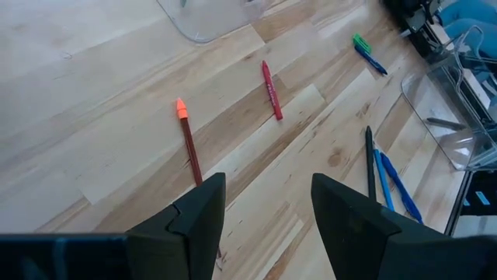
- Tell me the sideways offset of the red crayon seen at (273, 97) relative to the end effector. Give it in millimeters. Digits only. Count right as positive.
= +21
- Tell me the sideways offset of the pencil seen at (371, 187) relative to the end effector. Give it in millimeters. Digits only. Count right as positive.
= +178
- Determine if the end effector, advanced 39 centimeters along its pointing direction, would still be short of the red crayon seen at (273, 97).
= No
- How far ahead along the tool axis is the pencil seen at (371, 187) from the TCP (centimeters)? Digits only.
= 24.8
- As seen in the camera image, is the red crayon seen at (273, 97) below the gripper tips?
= No
